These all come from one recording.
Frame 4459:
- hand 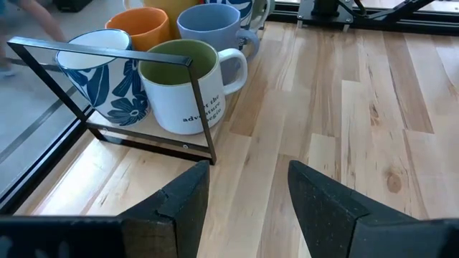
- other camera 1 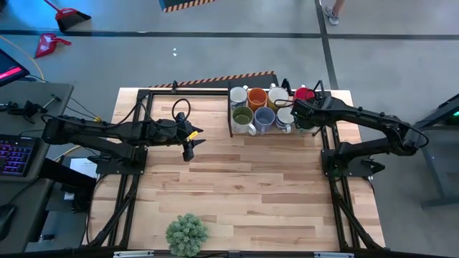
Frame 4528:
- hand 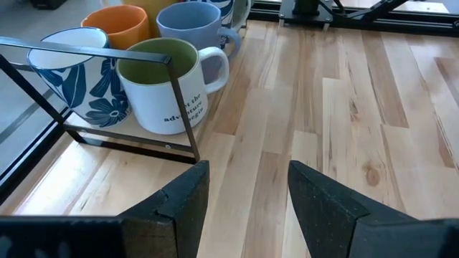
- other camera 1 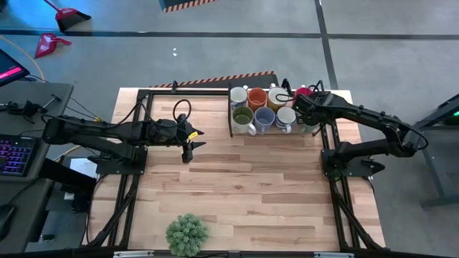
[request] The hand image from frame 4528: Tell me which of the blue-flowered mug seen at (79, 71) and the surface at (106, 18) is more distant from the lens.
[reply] the surface at (106, 18)
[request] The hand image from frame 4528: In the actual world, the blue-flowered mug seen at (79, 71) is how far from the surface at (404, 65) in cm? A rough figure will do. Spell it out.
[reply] fifty-six centimetres
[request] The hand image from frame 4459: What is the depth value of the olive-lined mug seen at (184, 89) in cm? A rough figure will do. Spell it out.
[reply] twenty-four centimetres
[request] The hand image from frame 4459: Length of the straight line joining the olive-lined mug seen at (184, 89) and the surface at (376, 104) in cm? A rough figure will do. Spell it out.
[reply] thirty-three centimetres
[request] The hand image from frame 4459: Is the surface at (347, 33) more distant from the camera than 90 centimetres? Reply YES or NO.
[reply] NO
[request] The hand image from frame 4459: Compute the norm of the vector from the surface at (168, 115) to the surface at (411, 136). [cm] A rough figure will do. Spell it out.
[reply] thirty-five centimetres
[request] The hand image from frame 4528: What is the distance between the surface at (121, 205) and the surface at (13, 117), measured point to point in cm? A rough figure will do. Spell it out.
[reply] one hundred eighty-six centimetres
